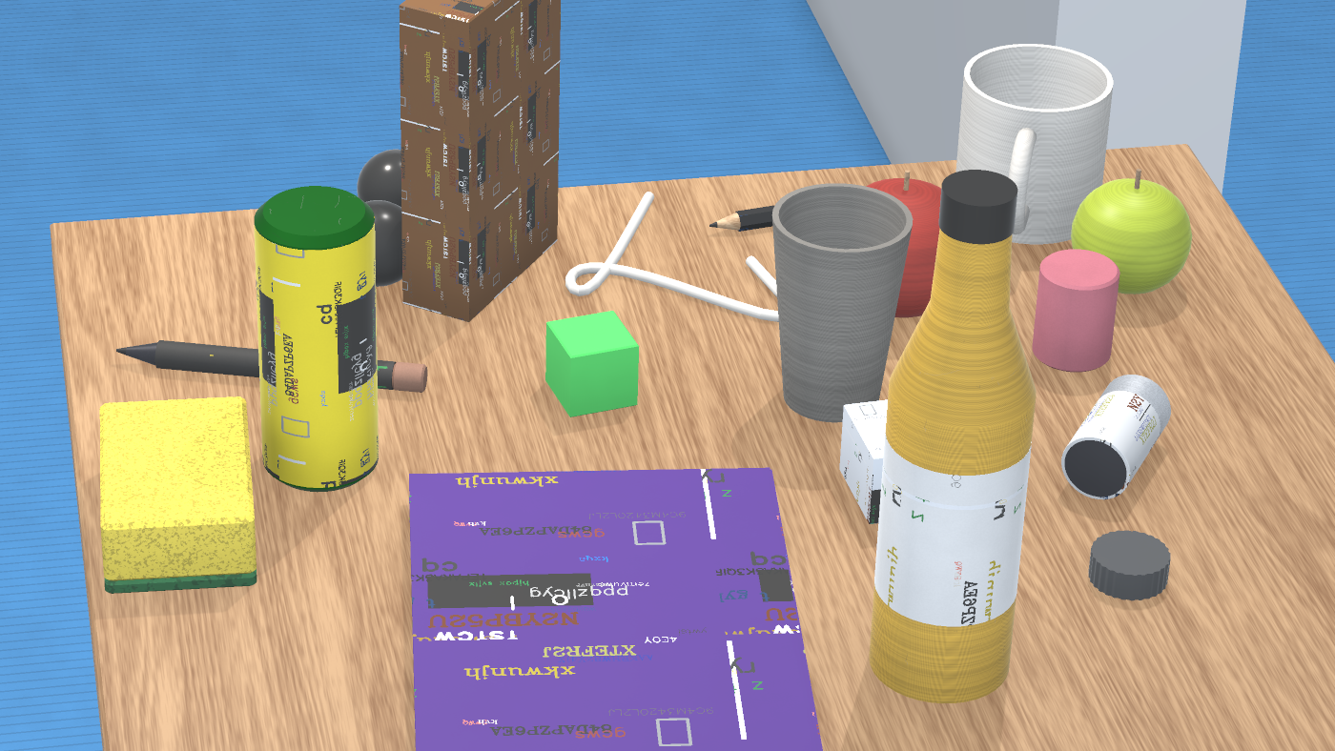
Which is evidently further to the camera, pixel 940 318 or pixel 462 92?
pixel 462 92

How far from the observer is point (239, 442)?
1.589 metres

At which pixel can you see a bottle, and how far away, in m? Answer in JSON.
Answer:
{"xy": [955, 464], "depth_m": 1.437}

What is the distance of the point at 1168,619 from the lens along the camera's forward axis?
155.7 cm

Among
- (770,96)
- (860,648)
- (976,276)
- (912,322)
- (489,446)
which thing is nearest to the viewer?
(976,276)

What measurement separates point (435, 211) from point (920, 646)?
377 millimetres

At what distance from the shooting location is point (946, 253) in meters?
1.409

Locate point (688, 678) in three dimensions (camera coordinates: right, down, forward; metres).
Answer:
(0.009, 0.126, 1.488)

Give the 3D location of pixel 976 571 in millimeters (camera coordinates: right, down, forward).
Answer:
(127, 80, 1466)

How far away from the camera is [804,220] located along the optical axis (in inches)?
66.09

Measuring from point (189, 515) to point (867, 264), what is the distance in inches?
13.01

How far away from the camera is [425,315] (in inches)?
69.14

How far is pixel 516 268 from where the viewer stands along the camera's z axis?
178.5cm

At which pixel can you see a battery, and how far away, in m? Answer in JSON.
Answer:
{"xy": [1116, 436], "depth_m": 1.622}

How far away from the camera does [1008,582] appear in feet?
4.861

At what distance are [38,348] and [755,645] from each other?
5.524ft

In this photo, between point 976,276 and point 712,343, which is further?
point 712,343

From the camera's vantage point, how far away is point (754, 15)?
3677mm

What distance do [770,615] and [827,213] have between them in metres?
0.238
